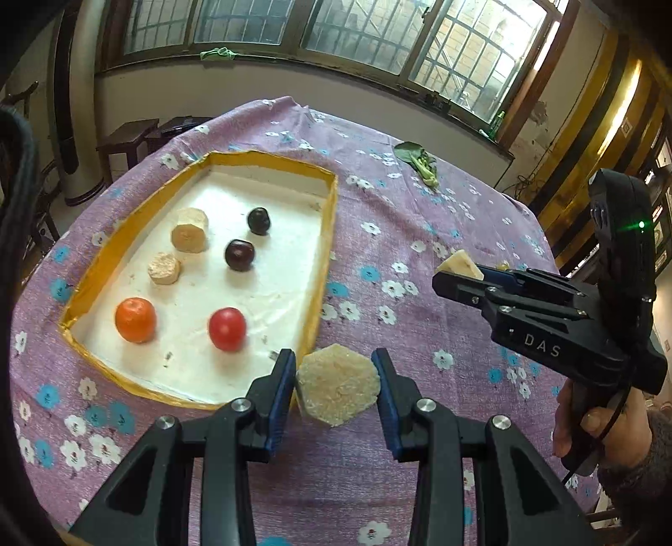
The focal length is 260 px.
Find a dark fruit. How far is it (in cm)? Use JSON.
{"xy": [239, 255], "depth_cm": 21.8}
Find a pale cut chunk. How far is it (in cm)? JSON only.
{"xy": [337, 381], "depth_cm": 9.5}
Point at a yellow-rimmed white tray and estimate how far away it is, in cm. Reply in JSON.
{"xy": [178, 368], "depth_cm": 16.0}
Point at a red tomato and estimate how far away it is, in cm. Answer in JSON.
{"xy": [227, 326], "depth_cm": 16.8}
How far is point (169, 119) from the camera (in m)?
1.066
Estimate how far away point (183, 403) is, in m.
0.115
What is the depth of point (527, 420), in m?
0.216
